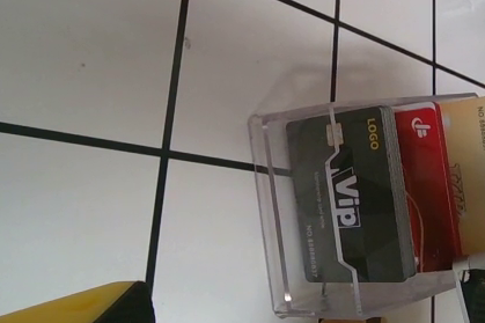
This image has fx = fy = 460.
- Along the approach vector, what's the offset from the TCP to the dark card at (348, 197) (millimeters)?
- 124 mm
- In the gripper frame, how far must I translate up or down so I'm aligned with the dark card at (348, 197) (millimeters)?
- 57 mm down
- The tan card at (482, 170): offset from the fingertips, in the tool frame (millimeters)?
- 95 mm right / 56 mm down / 149 mm forward
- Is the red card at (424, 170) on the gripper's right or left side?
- right
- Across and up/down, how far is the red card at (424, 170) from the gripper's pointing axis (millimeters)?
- 60 mm right / 51 mm down
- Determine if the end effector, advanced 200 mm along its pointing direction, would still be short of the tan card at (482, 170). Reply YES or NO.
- NO
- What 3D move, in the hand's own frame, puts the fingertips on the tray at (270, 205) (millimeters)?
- 21 mm left / 68 mm down / 133 mm forward
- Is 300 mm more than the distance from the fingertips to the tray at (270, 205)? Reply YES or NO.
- YES
